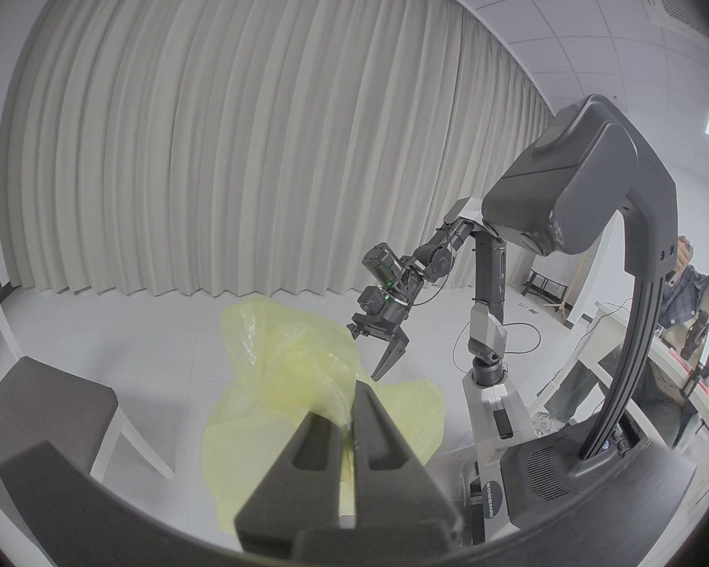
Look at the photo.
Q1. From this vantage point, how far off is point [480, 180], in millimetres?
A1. 1565 mm

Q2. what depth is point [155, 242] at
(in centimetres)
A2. 98.1 cm

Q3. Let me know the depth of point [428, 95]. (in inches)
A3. 44.9 in

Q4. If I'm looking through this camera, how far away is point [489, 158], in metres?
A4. 1.483 m

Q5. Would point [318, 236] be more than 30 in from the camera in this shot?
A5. yes

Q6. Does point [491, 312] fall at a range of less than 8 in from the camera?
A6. no

